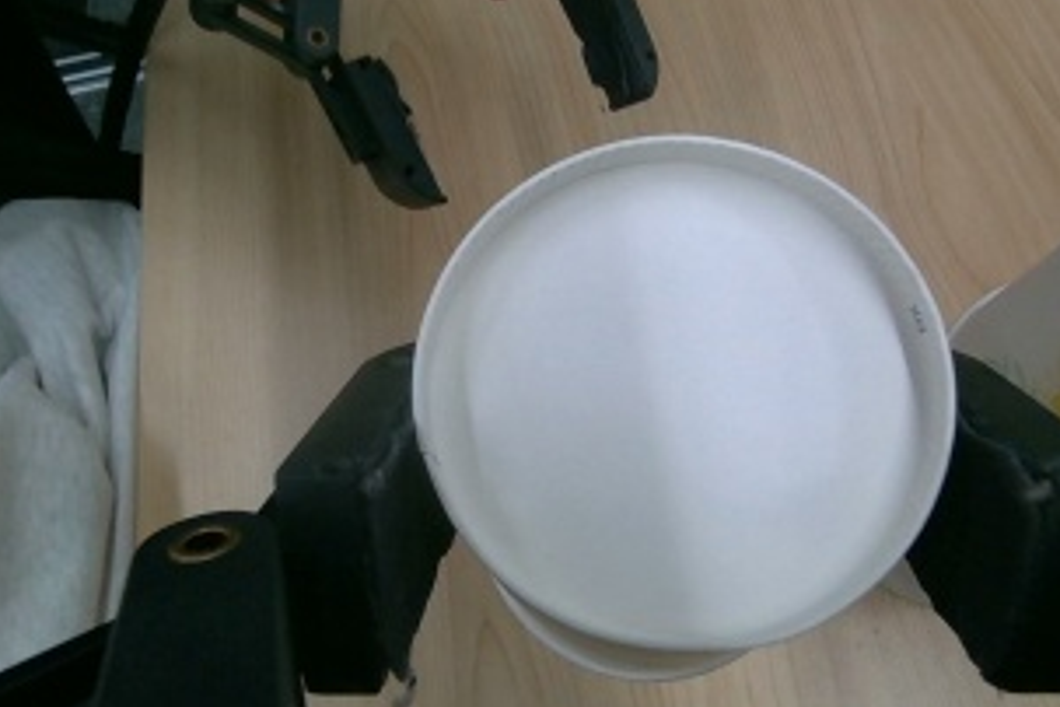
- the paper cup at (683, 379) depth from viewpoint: 7.5 cm
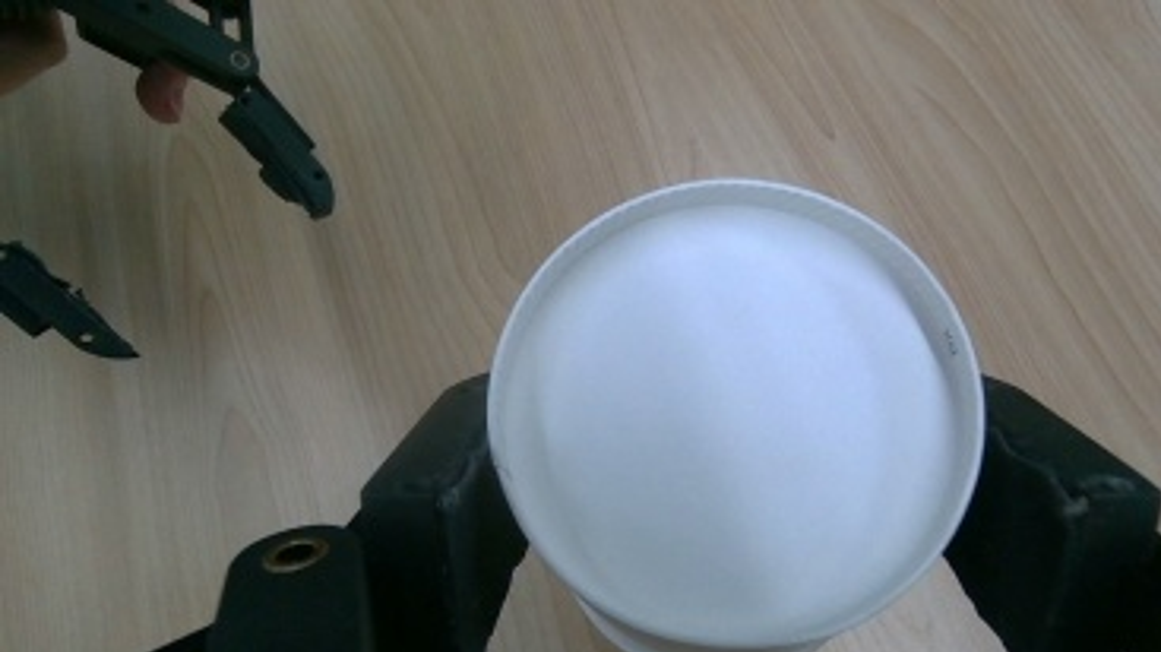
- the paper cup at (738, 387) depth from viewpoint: 7.5 cm
